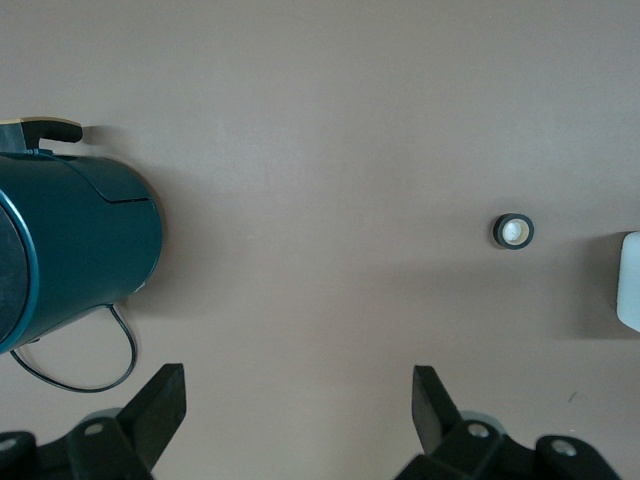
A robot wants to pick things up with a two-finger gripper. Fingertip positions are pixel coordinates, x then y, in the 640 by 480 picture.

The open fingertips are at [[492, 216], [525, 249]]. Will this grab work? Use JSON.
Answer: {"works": true}

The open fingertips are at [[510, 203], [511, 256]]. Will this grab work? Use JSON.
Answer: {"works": true}

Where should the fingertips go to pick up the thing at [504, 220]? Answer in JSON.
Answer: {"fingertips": [[502, 253], [520, 207]]}

